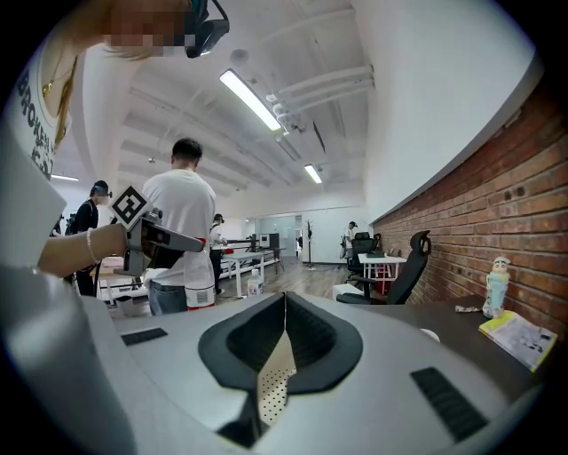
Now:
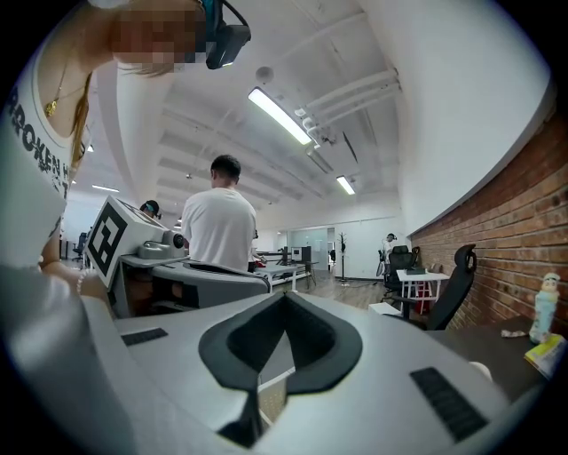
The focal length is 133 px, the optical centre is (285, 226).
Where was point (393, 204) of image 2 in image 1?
[357, 194]
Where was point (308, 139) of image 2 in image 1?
[277, 126]
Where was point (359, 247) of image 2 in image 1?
[325, 234]
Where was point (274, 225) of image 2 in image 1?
[242, 212]
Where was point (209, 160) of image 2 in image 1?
[172, 142]
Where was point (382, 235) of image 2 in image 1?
[345, 222]
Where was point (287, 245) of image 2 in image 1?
[256, 232]
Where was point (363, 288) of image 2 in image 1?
[328, 271]
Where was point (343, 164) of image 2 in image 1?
[311, 153]
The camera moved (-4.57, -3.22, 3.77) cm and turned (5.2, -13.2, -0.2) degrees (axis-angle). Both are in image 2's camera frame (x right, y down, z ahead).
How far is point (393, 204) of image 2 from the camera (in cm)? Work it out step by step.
Same point in image 1: (357, 194)
Lens distortion: too large to triangulate
Depth by eye ≈ 377.1 cm
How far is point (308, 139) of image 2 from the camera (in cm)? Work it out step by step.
Same point in image 1: (277, 126)
Lens distortion: too large to triangulate
Depth by eye ≈ 198.1 cm
